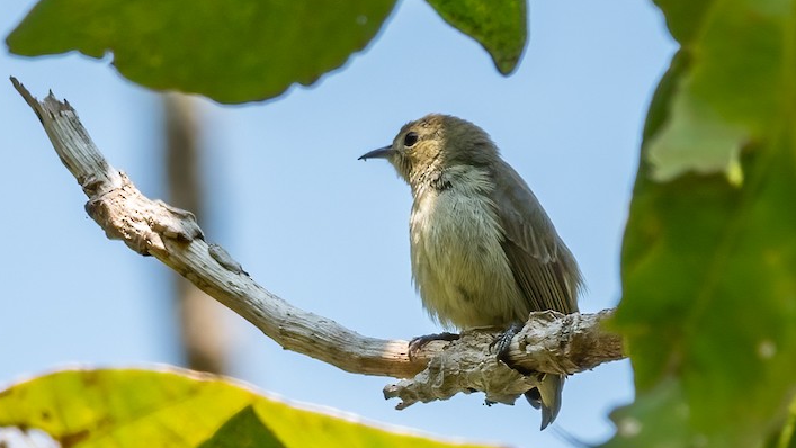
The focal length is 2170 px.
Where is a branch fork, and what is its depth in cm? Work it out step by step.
Position in the image: (302, 325)
Endpoints: (15, 88), (620, 358)
Size in the image = sqrt((620 - 15)^2 + (358 - 88)^2) = 663 px
Physical size ≈ 16.1 cm
Depth = focal length * physical size / size in the image = 2170 * 16.1 / 663 = 52.7 cm
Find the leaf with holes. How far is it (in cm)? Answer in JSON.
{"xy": [162, 418], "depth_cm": 48.0}
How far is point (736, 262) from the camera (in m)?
0.299
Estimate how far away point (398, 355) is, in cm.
56.9
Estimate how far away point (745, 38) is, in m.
0.295
